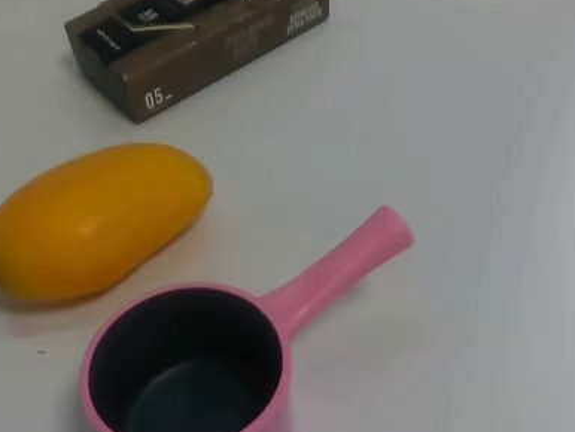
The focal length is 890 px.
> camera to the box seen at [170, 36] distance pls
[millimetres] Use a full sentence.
Seen from the camera, the box seen at [170, 36] lies at a depth of 516 millimetres.
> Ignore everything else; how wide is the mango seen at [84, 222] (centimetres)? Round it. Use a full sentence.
The physical width of the mango seen at [84, 222] comes out to 6 centimetres.
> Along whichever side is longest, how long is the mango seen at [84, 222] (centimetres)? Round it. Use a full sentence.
Measured along its longest side, the mango seen at [84, 222] is about 11 centimetres.
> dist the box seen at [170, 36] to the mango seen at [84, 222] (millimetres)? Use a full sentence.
A string stretched from the box seen at [170, 36] to the mango seen at [84, 222] would measure 154 millimetres.
